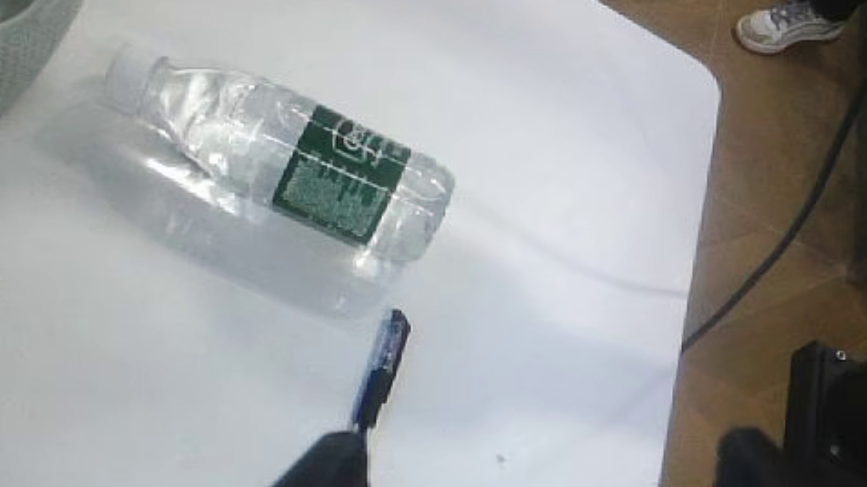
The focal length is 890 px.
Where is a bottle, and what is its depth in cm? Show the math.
Location: (277, 148)
Edges: (108, 76), (431, 235)
Span in pixels = √((431 - 108)² + (235 - 76)²) = 360 px
True span ≈ 17.4 cm
Distance = focal length × true span / span in pixels = 890 × 17.4 / 360 = 43.0 cm
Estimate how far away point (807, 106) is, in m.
2.182
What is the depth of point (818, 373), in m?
0.574
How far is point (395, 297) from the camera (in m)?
0.490
